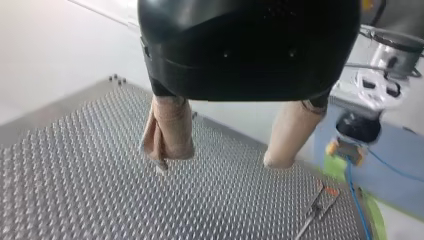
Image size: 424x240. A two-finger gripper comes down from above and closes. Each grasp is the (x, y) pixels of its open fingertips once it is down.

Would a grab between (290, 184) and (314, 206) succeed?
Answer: No

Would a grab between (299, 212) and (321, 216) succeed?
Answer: Yes

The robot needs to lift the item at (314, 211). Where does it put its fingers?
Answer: [[302, 209], [319, 224]]

